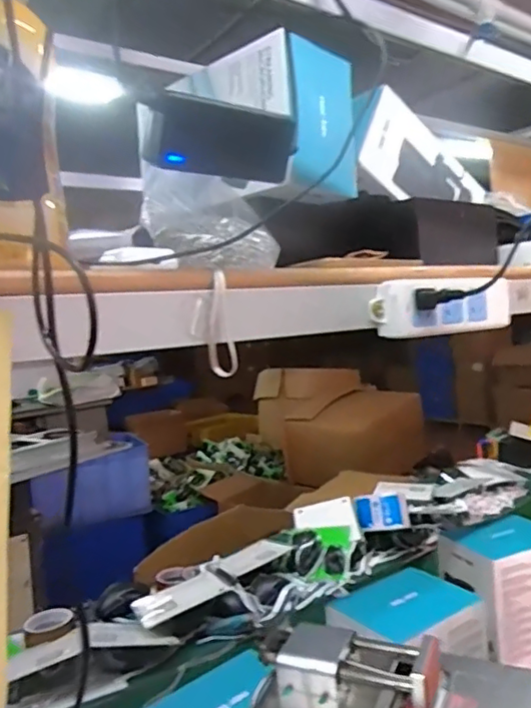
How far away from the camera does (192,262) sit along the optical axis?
0.49m

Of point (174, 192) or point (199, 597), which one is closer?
point (174, 192)

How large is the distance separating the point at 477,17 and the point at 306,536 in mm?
1156

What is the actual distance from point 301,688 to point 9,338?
0.33 m

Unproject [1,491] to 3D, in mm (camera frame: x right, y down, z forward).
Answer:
(-140, 72, 313)

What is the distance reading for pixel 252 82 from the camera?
58.2 cm

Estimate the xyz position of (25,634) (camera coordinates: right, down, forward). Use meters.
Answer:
(-0.438, 0.509, 1.092)

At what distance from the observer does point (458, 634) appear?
2.198ft

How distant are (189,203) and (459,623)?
54.6 centimetres

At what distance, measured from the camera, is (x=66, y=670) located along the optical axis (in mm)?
963

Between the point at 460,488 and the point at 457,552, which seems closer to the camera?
the point at 457,552

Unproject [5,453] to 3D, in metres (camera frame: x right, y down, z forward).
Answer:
(-0.140, 0.053, 0.318)

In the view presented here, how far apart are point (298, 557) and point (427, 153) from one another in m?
0.95

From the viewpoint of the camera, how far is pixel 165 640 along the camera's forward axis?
1065 millimetres

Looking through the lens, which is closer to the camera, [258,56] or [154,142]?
[154,142]

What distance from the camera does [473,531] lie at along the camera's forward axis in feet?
2.93

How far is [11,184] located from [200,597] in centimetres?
94.3

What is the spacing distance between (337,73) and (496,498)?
4.723 feet

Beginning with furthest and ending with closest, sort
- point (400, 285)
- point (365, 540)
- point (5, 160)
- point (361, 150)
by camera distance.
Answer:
point (365, 540) → point (361, 150) → point (400, 285) → point (5, 160)

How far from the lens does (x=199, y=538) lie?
2.02 meters

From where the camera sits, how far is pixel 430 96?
1821 millimetres

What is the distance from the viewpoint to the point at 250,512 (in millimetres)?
2185

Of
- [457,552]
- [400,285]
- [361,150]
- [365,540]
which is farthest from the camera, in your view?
[365,540]
